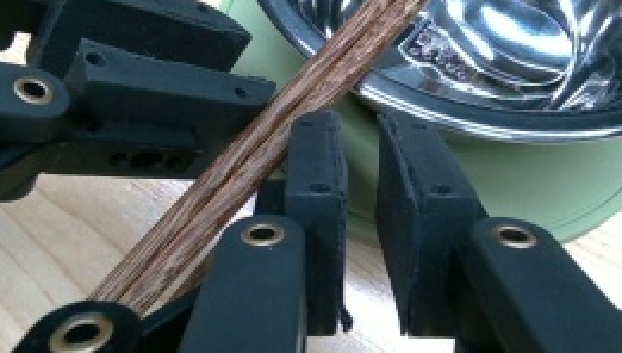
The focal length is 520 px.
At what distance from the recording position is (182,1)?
0.359 feet

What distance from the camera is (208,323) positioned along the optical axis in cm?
5.5

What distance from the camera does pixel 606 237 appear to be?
6.02 inches

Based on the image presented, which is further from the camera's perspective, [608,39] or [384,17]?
[608,39]

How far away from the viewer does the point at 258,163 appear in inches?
3.45

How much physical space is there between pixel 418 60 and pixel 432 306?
0.387ft

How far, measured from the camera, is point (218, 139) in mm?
91

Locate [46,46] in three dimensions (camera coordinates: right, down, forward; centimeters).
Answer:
(-5.1, -2.5, 9.8)

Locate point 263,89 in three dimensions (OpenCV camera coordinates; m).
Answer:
(-0.009, -0.016, 0.092)

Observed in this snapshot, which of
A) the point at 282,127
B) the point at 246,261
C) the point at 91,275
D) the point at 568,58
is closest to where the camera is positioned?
the point at 246,261

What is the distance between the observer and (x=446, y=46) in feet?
0.586

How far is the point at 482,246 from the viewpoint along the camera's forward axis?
2.61 inches

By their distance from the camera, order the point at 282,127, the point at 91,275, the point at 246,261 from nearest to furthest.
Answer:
the point at 246,261, the point at 282,127, the point at 91,275

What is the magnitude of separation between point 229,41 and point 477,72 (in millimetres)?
97

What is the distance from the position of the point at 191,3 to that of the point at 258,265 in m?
0.071

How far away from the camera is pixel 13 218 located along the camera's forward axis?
0.154 meters

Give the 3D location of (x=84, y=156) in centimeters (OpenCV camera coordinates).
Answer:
(-3.8, -0.4, 8.8)

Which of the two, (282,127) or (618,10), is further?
(618,10)

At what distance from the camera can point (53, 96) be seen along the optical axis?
2.94 inches

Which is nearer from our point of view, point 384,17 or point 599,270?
point 384,17

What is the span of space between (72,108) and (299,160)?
38 mm

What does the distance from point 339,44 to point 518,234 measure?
4.9cm
